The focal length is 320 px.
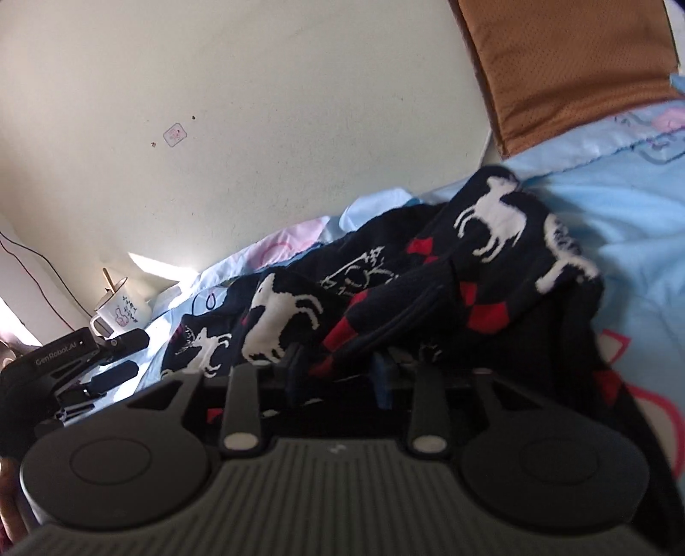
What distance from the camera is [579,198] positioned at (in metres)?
0.183

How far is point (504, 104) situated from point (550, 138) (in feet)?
0.219

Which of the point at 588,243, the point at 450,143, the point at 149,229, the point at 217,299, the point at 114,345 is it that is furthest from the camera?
the point at 149,229

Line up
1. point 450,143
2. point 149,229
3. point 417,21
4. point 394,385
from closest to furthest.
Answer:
point 394,385 < point 417,21 < point 450,143 < point 149,229

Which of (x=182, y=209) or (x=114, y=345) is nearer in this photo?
(x=114, y=345)

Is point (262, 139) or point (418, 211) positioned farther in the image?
point (262, 139)

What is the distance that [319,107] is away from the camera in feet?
1.063

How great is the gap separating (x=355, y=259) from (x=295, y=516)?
22.2cm

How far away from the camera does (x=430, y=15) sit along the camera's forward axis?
24.0 cm

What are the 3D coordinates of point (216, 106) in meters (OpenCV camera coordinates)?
(-0.141, -0.206, 0.329)

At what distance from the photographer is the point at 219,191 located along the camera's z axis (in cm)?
40.4

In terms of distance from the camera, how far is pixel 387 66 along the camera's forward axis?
286 mm

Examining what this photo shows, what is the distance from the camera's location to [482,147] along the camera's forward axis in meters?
0.328

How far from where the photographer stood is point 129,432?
0.052m

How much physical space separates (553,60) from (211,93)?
0.398 m

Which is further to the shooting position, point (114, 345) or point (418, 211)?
point (418, 211)

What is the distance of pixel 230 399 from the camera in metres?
0.072

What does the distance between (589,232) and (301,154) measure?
12.34 inches

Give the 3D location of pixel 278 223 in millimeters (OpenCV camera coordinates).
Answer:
(-75, -72, 428)

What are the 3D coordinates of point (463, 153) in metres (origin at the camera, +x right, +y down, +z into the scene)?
(0.154, -0.145, 0.337)

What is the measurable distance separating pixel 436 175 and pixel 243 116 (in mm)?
244

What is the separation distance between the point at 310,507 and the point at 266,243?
1.296ft

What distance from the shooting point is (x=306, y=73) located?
30.0 centimetres
